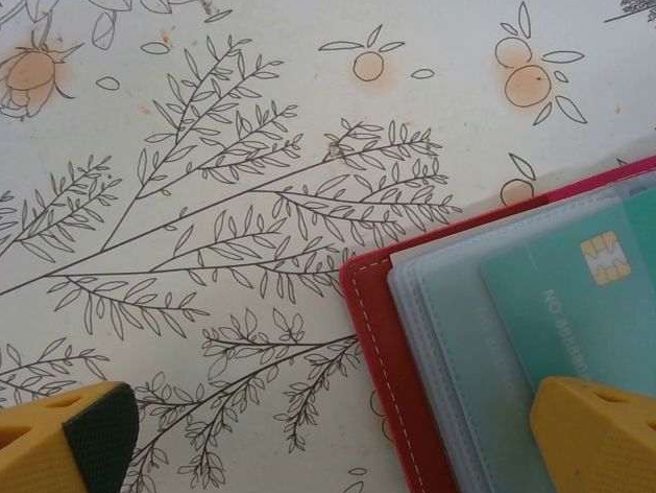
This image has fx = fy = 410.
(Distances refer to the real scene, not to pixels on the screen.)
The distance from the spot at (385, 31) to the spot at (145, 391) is 11.4 cm.
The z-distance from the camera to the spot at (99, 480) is 8.0 cm.
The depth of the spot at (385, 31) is 11.1 cm.
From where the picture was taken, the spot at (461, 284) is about 9.5 cm away.
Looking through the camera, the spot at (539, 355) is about 9.3 cm away.
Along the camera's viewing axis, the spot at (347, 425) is 10.5 cm out.
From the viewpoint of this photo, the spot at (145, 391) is 10.5 cm away.
